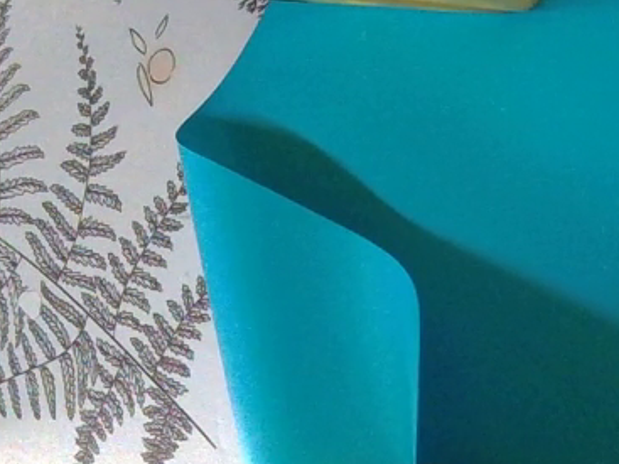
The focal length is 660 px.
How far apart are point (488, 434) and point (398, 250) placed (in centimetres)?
3.1

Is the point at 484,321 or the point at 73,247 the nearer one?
the point at 484,321

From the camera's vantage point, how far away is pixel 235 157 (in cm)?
12.3

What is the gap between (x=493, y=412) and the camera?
0.301 ft

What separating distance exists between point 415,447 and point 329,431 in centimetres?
1.6

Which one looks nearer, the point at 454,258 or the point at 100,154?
the point at 454,258

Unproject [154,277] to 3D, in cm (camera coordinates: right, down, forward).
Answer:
(-3.0, 0.9, 13.3)

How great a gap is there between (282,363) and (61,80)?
8.6cm

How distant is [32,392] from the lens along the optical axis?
14.6 cm

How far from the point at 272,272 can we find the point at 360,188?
0.071ft

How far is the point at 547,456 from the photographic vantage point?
0.286 ft

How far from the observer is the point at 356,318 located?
10.6cm

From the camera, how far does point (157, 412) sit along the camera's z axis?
0.128m

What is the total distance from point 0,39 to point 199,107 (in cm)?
6.8

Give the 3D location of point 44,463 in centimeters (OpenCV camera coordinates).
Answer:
(-5.4, 4.7, 14.1)

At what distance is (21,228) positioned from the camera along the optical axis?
156 mm

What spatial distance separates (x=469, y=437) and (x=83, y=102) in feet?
0.357

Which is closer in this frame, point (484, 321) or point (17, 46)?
point (484, 321)

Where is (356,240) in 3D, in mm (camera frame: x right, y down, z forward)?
(8, 1, 108)

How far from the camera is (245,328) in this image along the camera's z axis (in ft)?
0.386

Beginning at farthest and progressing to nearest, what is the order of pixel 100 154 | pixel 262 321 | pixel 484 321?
pixel 100 154 → pixel 262 321 → pixel 484 321

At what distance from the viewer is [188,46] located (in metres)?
0.137

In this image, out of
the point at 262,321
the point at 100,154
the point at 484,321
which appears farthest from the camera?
the point at 100,154
